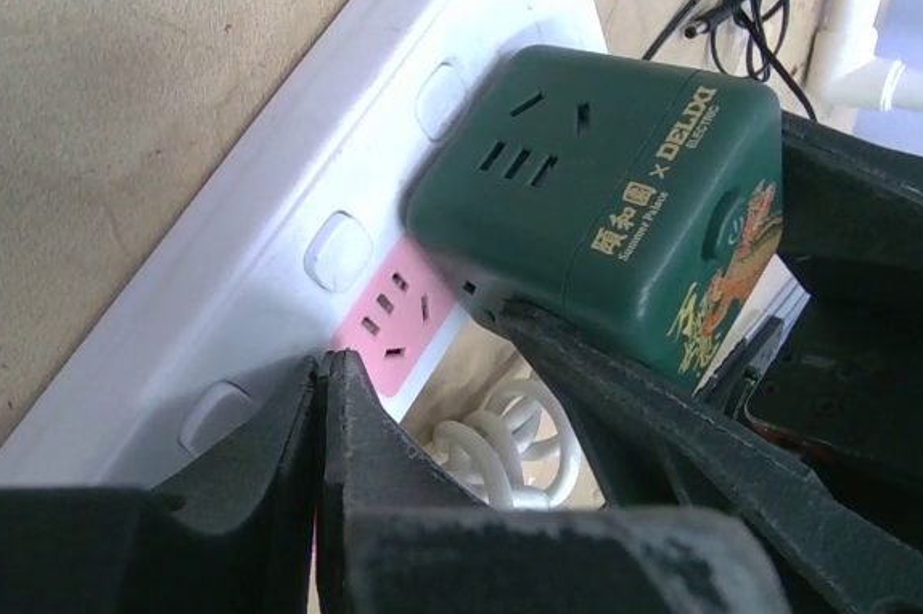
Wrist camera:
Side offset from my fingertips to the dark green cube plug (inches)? Around 2 inches to the right.
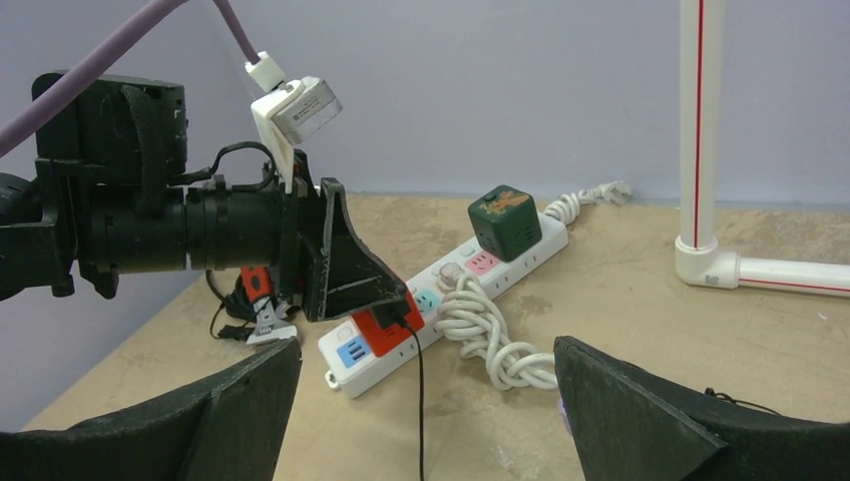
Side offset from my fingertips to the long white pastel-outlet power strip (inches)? Around 3 inches to the left.
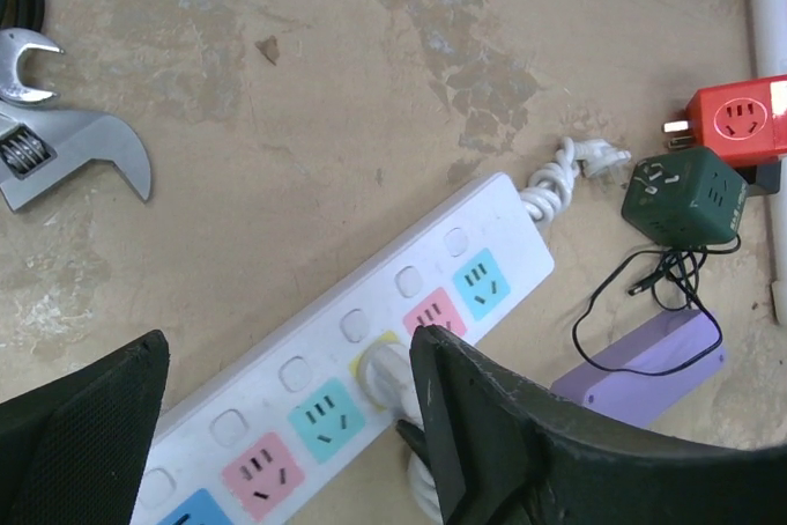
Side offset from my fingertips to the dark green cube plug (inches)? Around 11 inches to the right.
